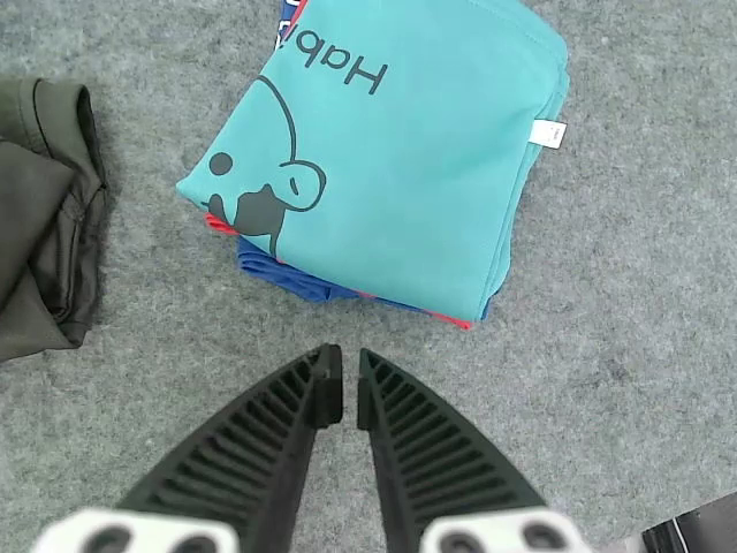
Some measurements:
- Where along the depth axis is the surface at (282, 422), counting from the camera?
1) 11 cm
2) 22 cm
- 1) 11 cm
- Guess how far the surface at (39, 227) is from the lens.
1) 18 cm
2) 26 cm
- 2) 26 cm
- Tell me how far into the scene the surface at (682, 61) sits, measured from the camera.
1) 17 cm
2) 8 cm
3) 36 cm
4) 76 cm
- 3) 36 cm
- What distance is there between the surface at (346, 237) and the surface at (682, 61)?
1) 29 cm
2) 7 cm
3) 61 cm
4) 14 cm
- 1) 29 cm
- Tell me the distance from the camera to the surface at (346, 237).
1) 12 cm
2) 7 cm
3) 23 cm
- 3) 23 cm
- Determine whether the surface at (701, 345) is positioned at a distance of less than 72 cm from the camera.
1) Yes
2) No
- 1) Yes
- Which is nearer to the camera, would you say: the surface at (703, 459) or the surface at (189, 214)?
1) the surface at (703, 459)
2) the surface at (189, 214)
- 2) the surface at (189, 214)
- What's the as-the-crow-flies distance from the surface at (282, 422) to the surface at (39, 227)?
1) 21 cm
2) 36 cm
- 1) 21 cm
